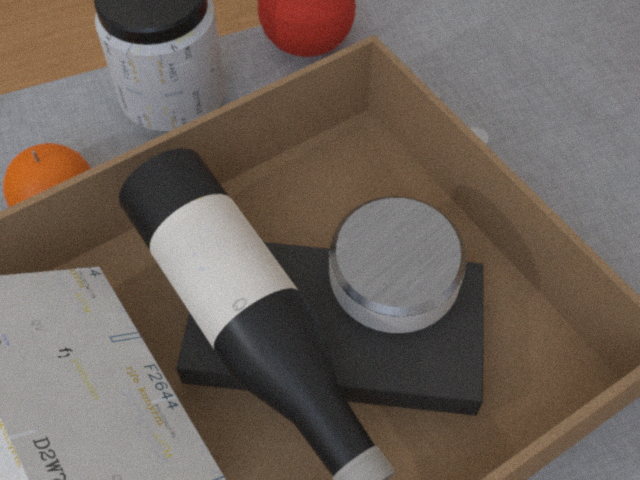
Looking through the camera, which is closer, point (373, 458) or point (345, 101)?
point (373, 458)

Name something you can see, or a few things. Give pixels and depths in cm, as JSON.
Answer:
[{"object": "can", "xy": [396, 264], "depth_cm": 47.8}]

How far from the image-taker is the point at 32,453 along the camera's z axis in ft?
1.214

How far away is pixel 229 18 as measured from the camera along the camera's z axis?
1.926 metres

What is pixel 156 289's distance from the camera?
540 mm

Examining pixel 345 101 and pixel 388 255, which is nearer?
pixel 388 255

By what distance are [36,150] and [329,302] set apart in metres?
0.229

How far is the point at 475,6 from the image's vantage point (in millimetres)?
702

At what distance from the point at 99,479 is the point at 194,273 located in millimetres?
125

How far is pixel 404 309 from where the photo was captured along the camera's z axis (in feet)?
1.523

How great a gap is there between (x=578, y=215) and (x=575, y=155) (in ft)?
0.188

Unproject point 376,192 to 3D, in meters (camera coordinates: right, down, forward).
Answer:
(0.042, -0.036, 0.585)

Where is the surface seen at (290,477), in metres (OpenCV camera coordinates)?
(-0.018, 0.142, 0.469)

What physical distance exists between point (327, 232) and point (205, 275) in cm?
14.1

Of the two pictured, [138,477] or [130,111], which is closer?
[138,477]

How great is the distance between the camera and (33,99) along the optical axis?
0.641 meters

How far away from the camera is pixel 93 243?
1.817 feet

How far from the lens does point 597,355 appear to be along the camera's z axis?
20.14 inches
